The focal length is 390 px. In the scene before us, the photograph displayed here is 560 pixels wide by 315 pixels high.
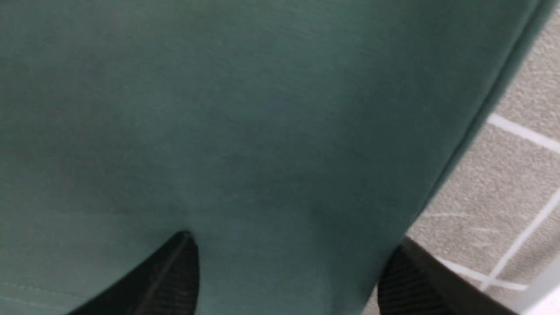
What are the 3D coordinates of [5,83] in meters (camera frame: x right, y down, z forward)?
(-0.067, -0.019, 0.096)

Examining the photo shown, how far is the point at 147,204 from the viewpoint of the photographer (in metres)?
0.116

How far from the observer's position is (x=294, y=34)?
0.308ft

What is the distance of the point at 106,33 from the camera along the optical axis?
9.2 centimetres

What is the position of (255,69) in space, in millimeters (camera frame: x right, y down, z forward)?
(-7, -23, 98)

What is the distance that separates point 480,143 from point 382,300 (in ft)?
0.174

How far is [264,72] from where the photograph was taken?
98 mm

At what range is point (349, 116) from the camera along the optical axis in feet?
0.343

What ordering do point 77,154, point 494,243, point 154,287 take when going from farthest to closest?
1. point 494,243
2. point 77,154
3. point 154,287

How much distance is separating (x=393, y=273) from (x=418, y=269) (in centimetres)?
1.6

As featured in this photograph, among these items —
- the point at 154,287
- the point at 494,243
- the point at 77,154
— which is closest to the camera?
the point at 154,287

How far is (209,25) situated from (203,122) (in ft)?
0.081

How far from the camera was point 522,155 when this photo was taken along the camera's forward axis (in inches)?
4.55

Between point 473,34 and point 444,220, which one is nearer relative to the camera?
point 473,34

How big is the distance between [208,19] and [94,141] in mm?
45

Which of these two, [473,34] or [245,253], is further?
[245,253]

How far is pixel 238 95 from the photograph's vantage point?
0.101m

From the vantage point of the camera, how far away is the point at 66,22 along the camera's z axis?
3.56 inches

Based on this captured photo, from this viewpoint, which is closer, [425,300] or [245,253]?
[425,300]

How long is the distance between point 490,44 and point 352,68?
34 mm

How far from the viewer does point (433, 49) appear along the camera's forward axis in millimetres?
97

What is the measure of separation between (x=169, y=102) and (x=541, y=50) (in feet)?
0.313

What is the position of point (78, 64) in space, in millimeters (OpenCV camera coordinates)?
(-49, -24, 95)
